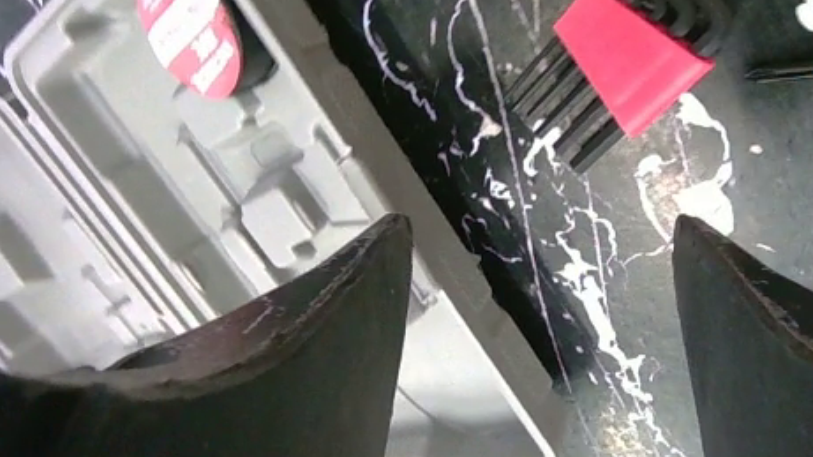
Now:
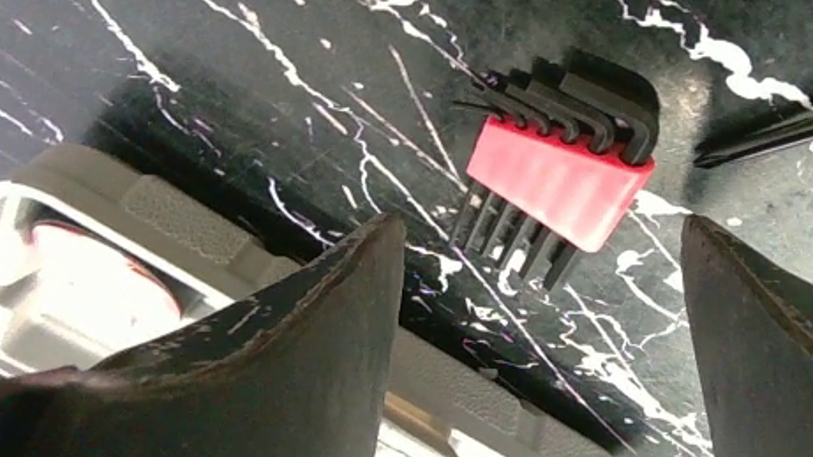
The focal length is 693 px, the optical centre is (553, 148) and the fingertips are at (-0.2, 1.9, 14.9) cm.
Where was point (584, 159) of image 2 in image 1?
[658, 41]
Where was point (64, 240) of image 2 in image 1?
out of view
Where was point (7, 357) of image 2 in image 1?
[42, 101]
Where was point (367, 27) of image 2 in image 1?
out of view
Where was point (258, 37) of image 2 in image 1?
out of view
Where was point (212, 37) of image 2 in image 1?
out of view
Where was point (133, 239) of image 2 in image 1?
out of view
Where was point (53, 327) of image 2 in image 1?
[90, 94]
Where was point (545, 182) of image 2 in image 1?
[616, 54]
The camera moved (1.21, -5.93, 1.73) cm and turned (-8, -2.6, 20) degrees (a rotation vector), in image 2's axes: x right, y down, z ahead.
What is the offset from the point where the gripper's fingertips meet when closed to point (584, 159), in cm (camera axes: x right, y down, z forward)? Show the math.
In image 1: (658, 41)
Lens distortion: small
With the camera's turn undone = (658, 41) rotated by (8, 2.6, -20) degrees = (632, -97)
Disparity in y = -97 - 159 = -256 px
Pixels from centre = -97 - 148 = -245 px
Depth = (focal length * move down - pixels from centre * move ahead) / disparity = (693 * (-5.93) - (-245) * 1.73) / (-256) = (-4109.49 - (-423.85)) / (-256) = -3685.64 / (-256) = 14.4 cm
Right of the camera = (x - centre x) * depth / focal length = (584 - 553) * 14.4 / 693 = 0.6 cm
Down from the camera = (y - centre y) * depth / focal length = (159 - 148) * 14.4 / 693 = 0.2 cm
From the fingertips = (right, down, depth) - fingertips = (0.6, 0.2, 14.4) - (-0.2, 1.9, 14.9) = (0.8, -1.7, -0.5) cm
Between the fingers? maybe
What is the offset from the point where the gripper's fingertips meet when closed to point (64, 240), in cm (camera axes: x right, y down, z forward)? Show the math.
In image 1: out of view, so can't triangulate
Depth ≈ 16.9 cm
Right of the camera ≈ -12.1 cm
Down from the camera ≈ 2.3 cm
From the fingertips = (right, down, depth) - fingertips = (-12.1, 2.3, 16.9) - (-0.2, 1.9, 14.9) = (-11.9, 0.4, 2.0) cm
Between the fingers? no
